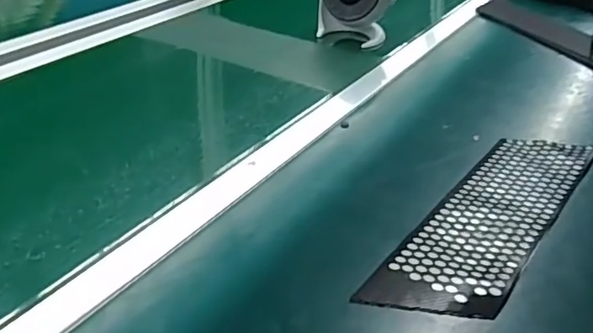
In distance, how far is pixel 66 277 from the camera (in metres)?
0.49

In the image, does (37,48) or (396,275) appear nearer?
(396,275)

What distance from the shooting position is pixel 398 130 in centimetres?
72.6

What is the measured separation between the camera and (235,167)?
2.077ft

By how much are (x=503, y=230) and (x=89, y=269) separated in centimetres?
38.3

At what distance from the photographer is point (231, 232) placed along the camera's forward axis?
0.53 metres

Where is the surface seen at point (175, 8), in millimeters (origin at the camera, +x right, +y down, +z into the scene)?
(-245, -319, 1166)

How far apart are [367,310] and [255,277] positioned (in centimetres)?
9.5

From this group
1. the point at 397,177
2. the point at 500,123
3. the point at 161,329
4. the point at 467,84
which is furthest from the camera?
the point at 467,84

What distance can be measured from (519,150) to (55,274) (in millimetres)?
522

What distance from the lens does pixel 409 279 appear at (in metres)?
0.50

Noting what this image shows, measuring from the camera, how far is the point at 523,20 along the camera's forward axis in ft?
3.72

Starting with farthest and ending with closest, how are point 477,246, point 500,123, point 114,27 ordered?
point 114,27 > point 500,123 > point 477,246

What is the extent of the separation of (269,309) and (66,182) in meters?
0.28

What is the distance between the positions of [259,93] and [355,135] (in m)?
0.17

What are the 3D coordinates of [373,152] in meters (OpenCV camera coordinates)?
(0.089, -0.016, 0.681)

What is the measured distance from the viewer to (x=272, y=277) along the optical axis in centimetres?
49.0

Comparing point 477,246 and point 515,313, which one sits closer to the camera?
point 515,313

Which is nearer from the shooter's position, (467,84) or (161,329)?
(161,329)

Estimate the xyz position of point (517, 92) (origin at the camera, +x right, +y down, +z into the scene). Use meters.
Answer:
(0.324, -0.109, 0.865)

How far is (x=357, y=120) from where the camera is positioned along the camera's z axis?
747mm

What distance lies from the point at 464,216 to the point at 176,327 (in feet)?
0.98

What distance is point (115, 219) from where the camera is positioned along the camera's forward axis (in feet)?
1.82
